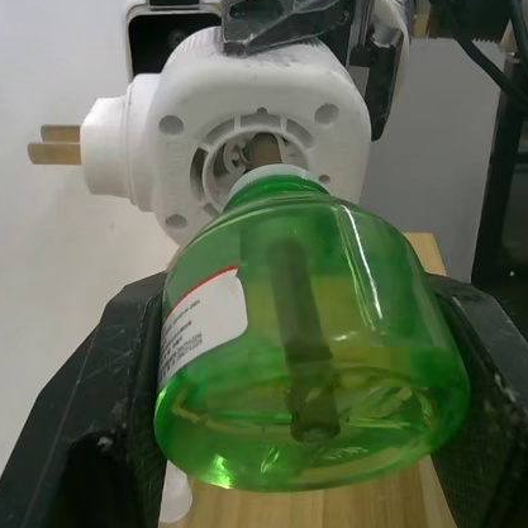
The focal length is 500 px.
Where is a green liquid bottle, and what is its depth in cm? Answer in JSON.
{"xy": [312, 372], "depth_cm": 5.9}
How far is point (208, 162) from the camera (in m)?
0.12
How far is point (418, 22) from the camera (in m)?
0.24
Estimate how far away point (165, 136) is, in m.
0.12
